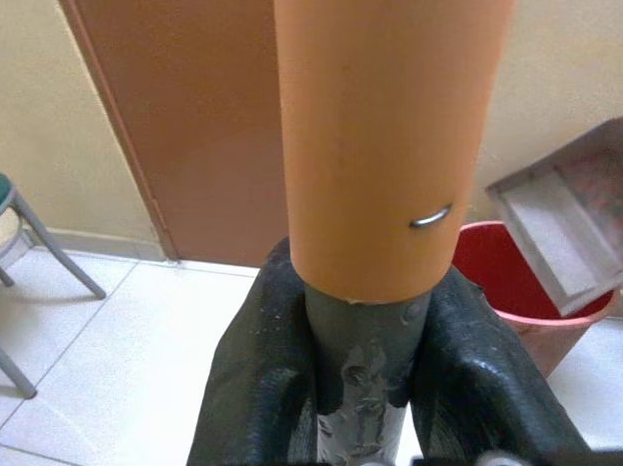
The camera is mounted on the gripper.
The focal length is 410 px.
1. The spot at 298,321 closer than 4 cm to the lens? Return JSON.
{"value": false}
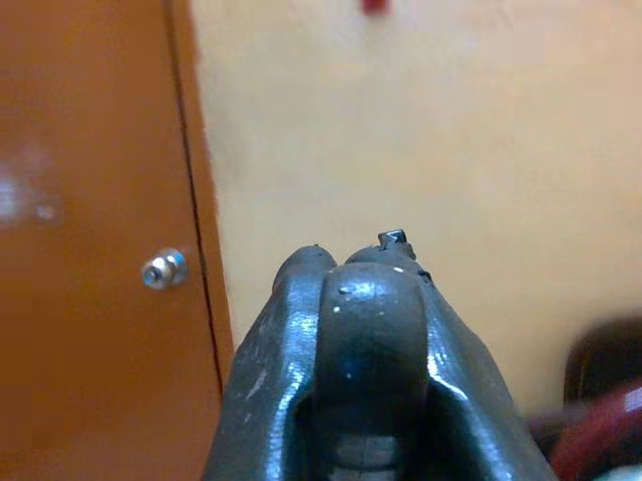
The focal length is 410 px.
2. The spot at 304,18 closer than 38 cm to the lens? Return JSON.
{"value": false}
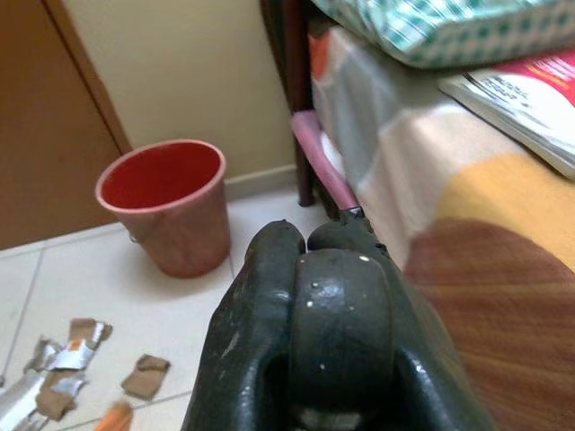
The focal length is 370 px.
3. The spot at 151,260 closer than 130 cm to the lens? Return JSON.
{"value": true}
